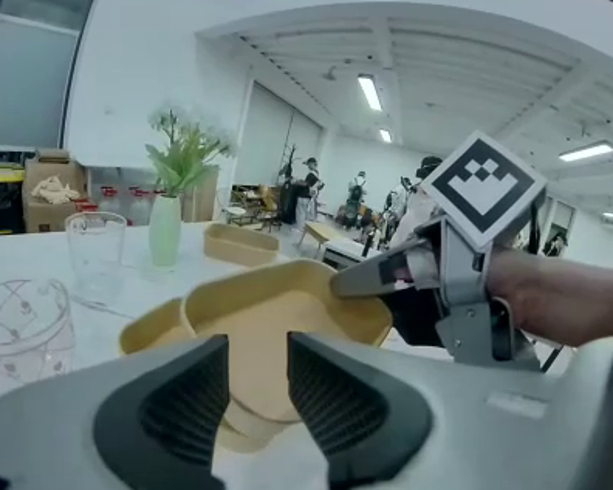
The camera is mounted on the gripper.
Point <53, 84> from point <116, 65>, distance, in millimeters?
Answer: ~661 millimeters
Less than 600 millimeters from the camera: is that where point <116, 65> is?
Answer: No
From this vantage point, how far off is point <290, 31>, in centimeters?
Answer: ~219.9 centimeters
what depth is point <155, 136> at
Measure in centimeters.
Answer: ~205.4 centimeters
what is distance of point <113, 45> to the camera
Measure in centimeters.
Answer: ~125.0 centimeters
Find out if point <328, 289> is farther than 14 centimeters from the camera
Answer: Yes
